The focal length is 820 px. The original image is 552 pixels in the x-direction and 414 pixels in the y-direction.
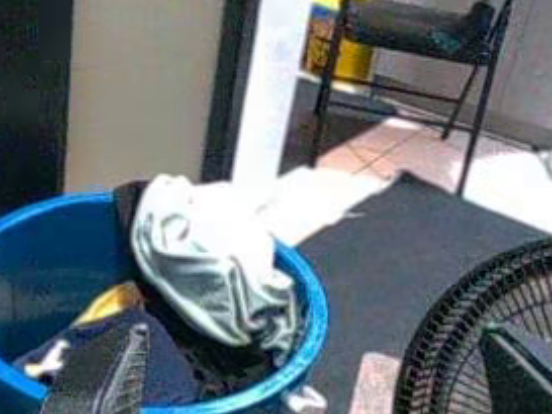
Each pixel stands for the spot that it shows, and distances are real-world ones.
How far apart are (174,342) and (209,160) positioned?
2.772 feet

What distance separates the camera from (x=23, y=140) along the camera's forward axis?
0.732 m

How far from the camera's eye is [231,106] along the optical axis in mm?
1485

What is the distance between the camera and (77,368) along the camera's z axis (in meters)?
0.091

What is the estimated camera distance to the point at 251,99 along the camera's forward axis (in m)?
1.548

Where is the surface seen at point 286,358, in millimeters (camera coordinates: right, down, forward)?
(8, 130, 697)

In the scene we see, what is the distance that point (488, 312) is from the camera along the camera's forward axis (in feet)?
2.194

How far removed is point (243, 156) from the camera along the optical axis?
1.591 metres

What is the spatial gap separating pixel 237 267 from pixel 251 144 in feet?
3.029

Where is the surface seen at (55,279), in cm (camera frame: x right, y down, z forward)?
(-20.8, 6.9, 76.0)

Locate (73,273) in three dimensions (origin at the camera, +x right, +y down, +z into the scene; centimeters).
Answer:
(-19.3, 6.4, 77.2)

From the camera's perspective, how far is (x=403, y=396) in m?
0.696

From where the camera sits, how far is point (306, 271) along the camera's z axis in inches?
28.00

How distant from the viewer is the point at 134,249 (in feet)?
2.342
